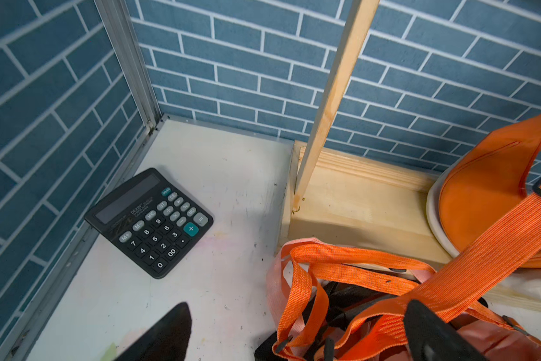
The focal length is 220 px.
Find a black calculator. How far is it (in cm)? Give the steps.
Pixel: (146, 217)
Opposite edges: (115, 189), (187, 251)
Size in the image = √((187 − 115)² + (251 − 189)²) = 95 px
True size ≈ 14.9 cm
Distance from the camera = focal length × true size / size in the image = 220 × 14.9 / 95 = 34.5 cm
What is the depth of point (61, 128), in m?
0.337
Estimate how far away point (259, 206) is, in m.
0.427
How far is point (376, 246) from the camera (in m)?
0.429
